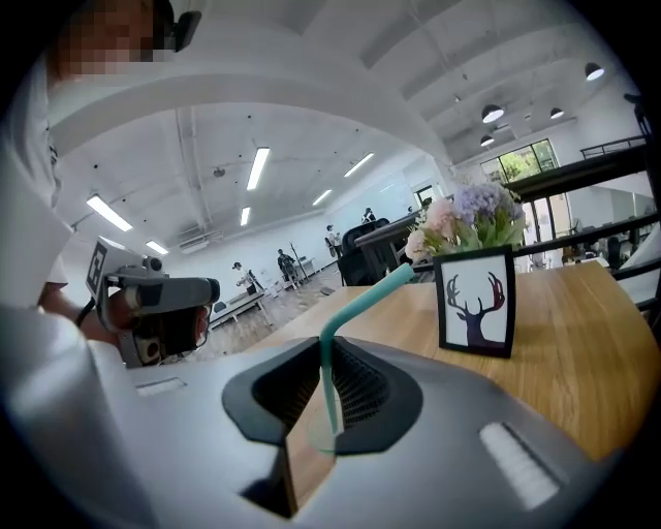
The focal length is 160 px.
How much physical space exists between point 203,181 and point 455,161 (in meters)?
7.73

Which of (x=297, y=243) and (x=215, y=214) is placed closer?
(x=215, y=214)

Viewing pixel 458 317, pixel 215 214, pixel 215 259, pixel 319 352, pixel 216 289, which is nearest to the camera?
pixel 319 352

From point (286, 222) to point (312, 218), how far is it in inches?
39.16

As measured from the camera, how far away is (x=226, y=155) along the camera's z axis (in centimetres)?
246.2

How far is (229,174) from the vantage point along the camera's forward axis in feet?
9.94

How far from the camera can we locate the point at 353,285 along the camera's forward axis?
1.14 m

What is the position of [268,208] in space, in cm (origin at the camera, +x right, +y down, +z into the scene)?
(-230.8, -201.7, 537.8)

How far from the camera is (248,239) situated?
5299 millimetres

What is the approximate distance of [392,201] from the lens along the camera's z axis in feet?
15.60

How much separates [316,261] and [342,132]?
4365mm

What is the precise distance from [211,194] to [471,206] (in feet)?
16.01

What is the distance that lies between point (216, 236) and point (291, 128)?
13.738 ft

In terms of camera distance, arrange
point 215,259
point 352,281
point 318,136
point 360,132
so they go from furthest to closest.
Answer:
1. point 215,259
2. point 360,132
3. point 318,136
4. point 352,281

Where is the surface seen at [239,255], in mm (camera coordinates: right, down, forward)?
(-3283, -243, 5138)

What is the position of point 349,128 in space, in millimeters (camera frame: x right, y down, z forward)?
(504, -3477, 3289)

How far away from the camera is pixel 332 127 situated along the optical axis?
3.06m

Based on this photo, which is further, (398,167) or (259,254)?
(259,254)

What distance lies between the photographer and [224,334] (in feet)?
11.82

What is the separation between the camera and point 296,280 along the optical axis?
5656mm

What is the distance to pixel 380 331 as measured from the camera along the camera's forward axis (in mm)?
448

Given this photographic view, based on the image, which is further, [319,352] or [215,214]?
[215,214]

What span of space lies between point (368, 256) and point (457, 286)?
680 millimetres
